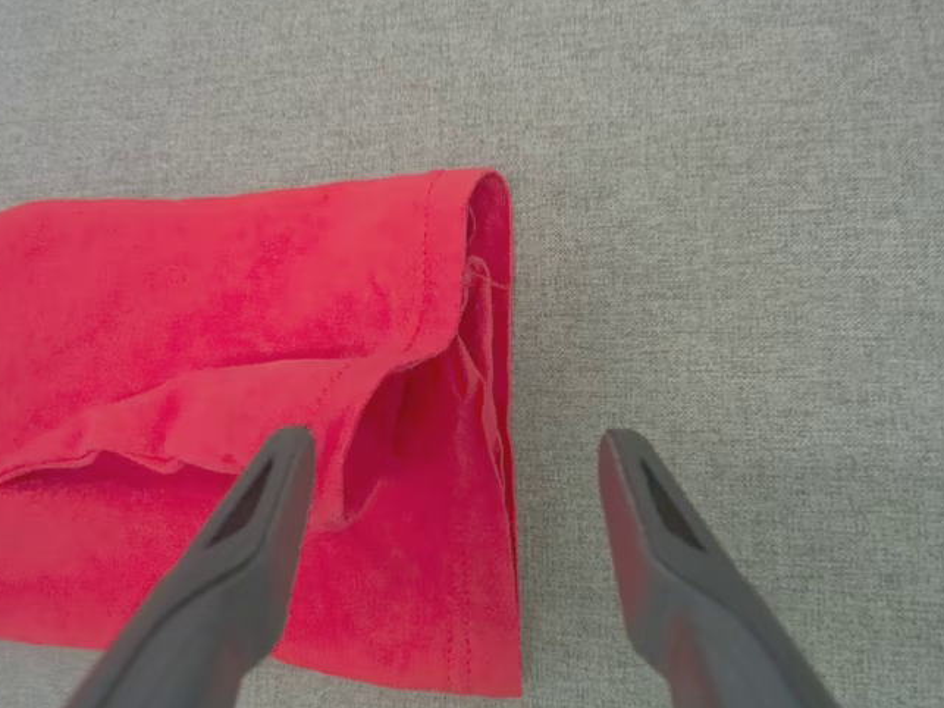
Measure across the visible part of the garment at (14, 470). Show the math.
Actual span: about 12.7 cm
Endpoints: (14, 209), (14, 638)
Span in pixels = 638 - 209 = 429 px
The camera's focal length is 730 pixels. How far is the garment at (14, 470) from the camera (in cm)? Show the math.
Depth = focal length * actual span / span in pixels = 730 * 12.7 / 429 = 21.6 cm
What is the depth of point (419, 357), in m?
0.17
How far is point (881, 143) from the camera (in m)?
0.18
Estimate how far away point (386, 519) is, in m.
0.18
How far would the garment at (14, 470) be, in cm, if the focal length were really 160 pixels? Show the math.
Depth = focal length * actual span / span in pixels = 160 * 12.7 / 429 = 4.7 cm
